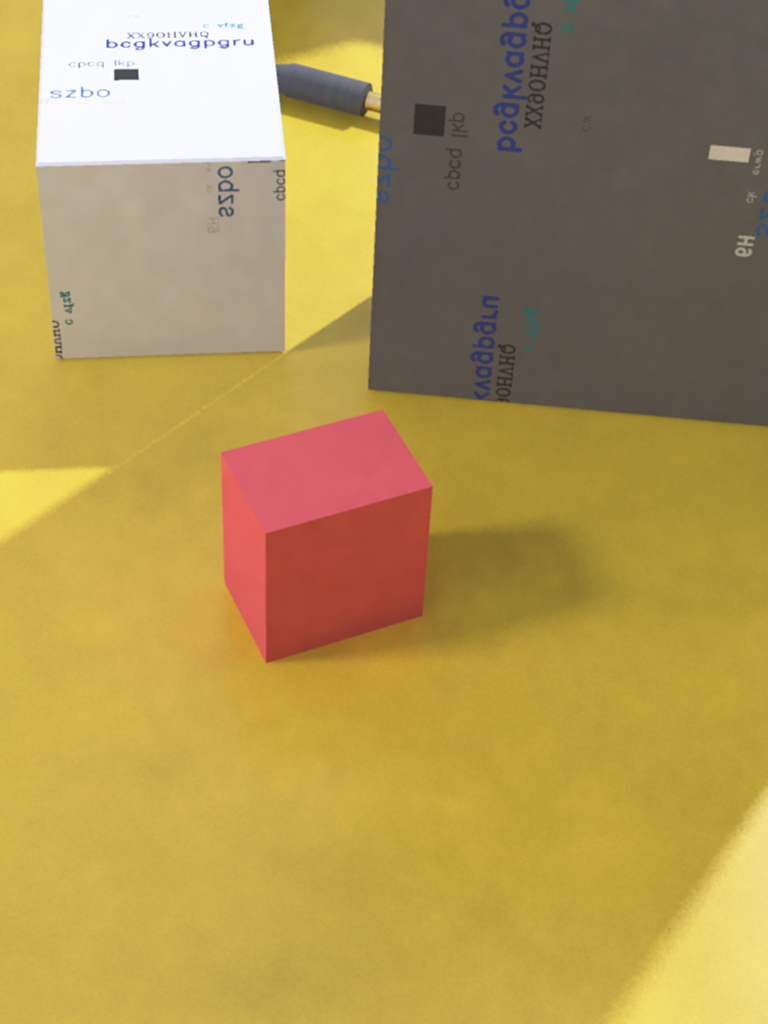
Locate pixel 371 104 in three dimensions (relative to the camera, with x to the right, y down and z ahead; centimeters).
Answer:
(-0.4, -13.8, 65.5)

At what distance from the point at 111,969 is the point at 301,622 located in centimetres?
10.1

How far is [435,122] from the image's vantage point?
495mm

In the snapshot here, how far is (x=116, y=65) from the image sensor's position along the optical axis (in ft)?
1.811

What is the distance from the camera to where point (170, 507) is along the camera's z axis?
524 mm

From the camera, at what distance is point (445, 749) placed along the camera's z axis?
0.469 meters

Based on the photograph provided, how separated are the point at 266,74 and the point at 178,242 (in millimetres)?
56

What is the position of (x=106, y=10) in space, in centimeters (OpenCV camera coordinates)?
(-8.2, -14.8, 57.3)

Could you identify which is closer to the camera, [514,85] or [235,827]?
[235,827]

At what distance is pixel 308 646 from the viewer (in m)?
0.489

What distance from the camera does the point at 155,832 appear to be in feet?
1.472

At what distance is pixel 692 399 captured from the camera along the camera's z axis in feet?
1.810

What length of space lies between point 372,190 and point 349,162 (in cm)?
1.7

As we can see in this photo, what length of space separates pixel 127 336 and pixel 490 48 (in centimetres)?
14.5

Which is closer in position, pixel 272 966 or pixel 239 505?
pixel 272 966

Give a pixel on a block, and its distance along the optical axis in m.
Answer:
(325, 534), 0.463 m

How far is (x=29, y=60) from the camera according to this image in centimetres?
67.8

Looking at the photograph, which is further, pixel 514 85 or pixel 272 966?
pixel 514 85
